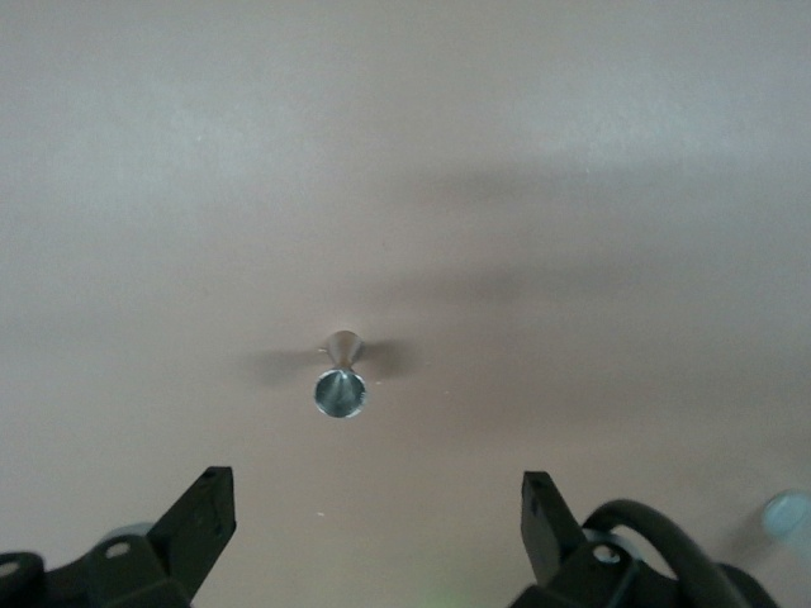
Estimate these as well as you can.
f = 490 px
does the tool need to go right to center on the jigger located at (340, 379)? nope
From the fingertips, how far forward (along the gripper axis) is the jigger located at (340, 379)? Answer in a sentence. The along-axis distance from the fingertips to the jigger located at (340, 379) works out to 287mm.
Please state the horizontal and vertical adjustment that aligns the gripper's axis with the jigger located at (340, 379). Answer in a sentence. The alignment correction needed for the jigger located at (340, 379) in gripper coordinates is 54mm to the left and 28mm down.
